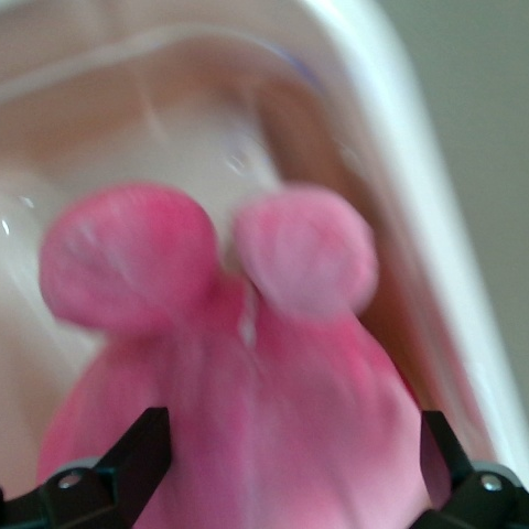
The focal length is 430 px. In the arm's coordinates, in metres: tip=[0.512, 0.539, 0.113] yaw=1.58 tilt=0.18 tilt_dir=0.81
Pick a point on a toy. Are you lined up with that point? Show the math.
Toy: at (248, 386)
Going straight down, the gripper lands at: (299, 421)
Error right in the image ~ -0.019 m
Error up in the image ~ 0.015 m
Image right, in the arm's axes = (cos(yaw), sin(yaw)) = (cos(1.58), sin(1.58)) = (-0.009, 1.000)
Image up, in the arm's axes = (-sin(yaw), cos(yaw)) = (-1.000, -0.009)
Move = error right * image right + error up * image up = -0.019 * (-0.009, 1.000) + 0.015 * (-1.000, -0.009) = (-0.015, -0.019) m
Goal = tip + move = (0.512, 0.539) + (-0.015, -0.019) = (0.497, 0.520) m
Distance to move = sqrt((-0.015)**2 + (-0.019)**2) = 0.024 m
Lined up (within 0.02 m)? 0.024 >= 0.02, so no
